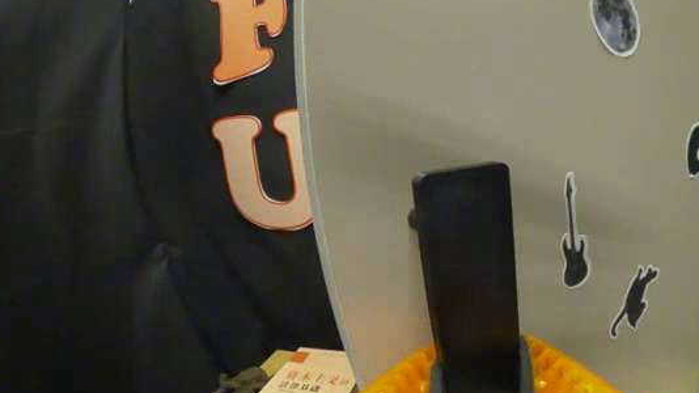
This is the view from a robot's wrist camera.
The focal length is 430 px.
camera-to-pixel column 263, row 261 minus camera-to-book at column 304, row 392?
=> About 35.2 centimetres
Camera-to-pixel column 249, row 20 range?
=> About 90.0 centimetres
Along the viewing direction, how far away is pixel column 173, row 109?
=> About 101.7 centimetres
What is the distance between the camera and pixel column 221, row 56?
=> About 94.2 centimetres
